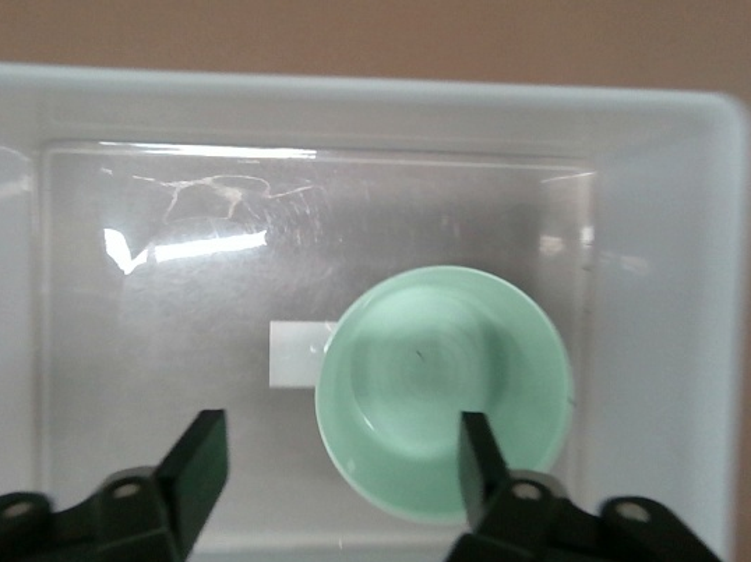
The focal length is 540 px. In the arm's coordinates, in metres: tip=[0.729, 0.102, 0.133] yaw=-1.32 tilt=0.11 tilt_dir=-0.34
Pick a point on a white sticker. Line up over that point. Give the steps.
White sticker: pixel (291, 353)
Going straight down, the gripper lands at: (342, 374)
Gap right in the picture ≈ -0.028 m
Gap up in the picture ≈ 0.009 m
Picture right, in the arm's axes = (cos(yaw), sin(yaw)) = (cos(-1.32), sin(-1.32)) = (0.248, -0.969)
Picture up, in the arm's axes = (-sin(yaw), cos(yaw)) = (0.969, 0.248)
Move = gap right × picture right + gap up × picture up = -0.028 × (0.248, -0.969) + 0.009 × (0.969, 0.248) = (0.002, 0.029) m
Goal = tip + move = (0.729, 0.102) + (0.002, 0.029) = (0.731, 0.131) m
Distance to move = √(0.002² + 0.029²) = 0.029 m
Lined up before the move (within 0.02 m)? 0.029 ≥ 0.02, so no
